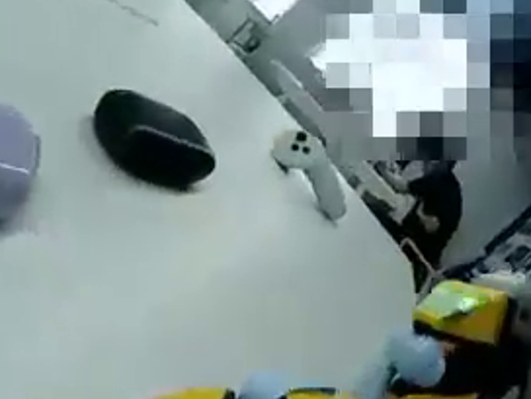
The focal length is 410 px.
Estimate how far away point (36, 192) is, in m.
0.156
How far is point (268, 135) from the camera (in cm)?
60.7
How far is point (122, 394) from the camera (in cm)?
12.3
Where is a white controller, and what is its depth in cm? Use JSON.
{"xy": [297, 149], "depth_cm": 51.9}
